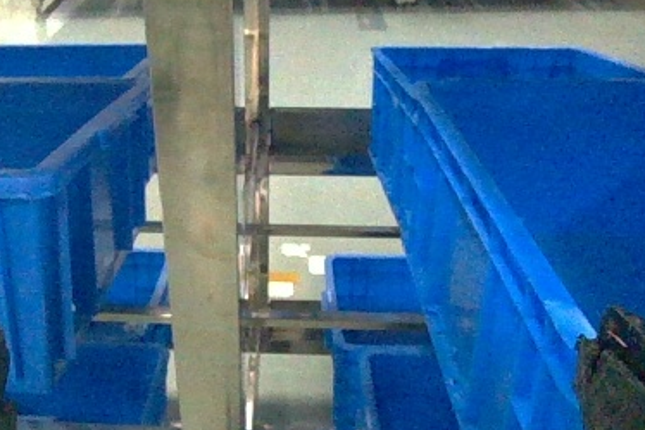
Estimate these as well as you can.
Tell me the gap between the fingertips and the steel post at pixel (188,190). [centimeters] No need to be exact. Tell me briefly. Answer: Something like 23 centimeters.
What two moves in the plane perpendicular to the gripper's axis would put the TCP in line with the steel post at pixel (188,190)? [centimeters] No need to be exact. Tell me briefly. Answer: The gripper should go 3 centimeters left and 10 centimeters down.
